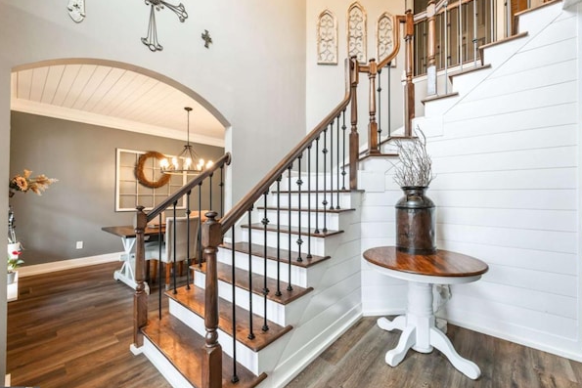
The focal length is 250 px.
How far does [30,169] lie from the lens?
3.64m

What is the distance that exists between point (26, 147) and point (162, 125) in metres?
1.96

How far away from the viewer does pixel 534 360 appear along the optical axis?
1.67 m

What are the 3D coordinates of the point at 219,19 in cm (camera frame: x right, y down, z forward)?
(-74, -180, 262)

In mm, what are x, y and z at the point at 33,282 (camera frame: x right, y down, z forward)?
(-3403, 1183, 3283)

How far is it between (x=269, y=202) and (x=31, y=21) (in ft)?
7.44

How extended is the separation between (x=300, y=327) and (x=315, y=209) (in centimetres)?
95

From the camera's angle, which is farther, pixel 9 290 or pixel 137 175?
pixel 137 175

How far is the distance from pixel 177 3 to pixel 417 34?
366 centimetres

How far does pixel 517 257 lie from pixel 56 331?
3786mm

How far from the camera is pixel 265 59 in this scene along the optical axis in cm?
308

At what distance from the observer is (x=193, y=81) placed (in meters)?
2.36

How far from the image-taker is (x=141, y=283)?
6.14 ft

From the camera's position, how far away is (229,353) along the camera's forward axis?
1.55 metres

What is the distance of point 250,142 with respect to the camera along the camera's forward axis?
2.80 metres

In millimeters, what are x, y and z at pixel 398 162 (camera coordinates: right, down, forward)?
(971, -279, 2266)

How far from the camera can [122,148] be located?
4.62 m

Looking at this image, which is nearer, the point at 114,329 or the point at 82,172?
the point at 114,329

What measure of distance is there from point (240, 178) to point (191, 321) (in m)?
1.39

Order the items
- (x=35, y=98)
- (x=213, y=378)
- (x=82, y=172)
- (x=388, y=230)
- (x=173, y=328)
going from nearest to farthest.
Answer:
(x=213, y=378)
(x=173, y=328)
(x=388, y=230)
(x=35, y=98)
(x=82, y=172)

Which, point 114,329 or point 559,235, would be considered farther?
point 114,329

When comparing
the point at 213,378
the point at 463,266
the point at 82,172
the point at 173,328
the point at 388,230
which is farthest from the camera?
the point at 82,172

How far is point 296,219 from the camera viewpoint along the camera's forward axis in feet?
7.92
